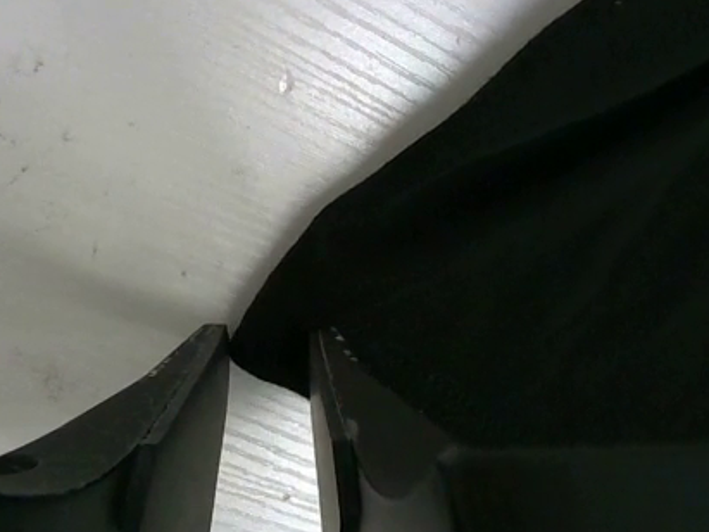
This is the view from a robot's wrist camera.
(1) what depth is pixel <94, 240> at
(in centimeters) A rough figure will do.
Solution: 14 cm
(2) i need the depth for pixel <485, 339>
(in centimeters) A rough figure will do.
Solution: 17 cm
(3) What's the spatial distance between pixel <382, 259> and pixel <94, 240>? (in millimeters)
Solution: 63 mm
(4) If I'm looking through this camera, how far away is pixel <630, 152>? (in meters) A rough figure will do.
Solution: 0.17 m
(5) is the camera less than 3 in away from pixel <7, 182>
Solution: No
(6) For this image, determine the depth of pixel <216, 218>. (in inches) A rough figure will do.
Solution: 6 in
